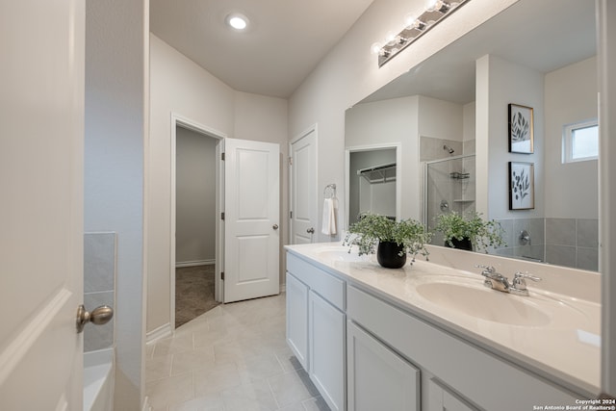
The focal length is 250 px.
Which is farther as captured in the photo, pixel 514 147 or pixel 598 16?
pixel 514 147

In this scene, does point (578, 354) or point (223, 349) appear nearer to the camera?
point (578, 354)

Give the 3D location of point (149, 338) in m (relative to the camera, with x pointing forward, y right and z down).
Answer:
(2.15, -1.33, 1.12)

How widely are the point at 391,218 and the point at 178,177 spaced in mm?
4150

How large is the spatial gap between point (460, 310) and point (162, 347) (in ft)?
7.26

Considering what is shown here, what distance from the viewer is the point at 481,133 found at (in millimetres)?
1187

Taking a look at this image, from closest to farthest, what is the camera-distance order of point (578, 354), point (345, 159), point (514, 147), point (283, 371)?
1. point (578, 354)
2. point (514, 147)
3. point (283, 371)
4. point (345, 159)

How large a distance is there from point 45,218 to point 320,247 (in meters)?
1.63

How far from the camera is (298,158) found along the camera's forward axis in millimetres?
3131

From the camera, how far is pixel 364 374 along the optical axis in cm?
108

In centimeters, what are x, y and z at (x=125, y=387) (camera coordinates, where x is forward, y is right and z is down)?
(125, -89, 89)

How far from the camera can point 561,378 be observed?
20.2 inches

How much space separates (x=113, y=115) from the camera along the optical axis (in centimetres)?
121

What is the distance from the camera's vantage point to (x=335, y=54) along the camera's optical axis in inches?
92.0

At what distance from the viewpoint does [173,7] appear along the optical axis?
190 cm

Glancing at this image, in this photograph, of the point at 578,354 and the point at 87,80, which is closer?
the point at 578,354

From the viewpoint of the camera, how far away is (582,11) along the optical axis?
881mm

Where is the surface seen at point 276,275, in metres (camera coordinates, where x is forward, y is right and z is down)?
(3.26, -0.40, 0.90)

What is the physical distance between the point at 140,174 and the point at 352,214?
1.49m

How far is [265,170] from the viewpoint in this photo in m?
3.20

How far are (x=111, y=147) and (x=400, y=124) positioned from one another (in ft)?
5.26

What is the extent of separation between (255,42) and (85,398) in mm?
2616

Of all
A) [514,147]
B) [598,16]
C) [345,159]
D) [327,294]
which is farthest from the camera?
[345,159]
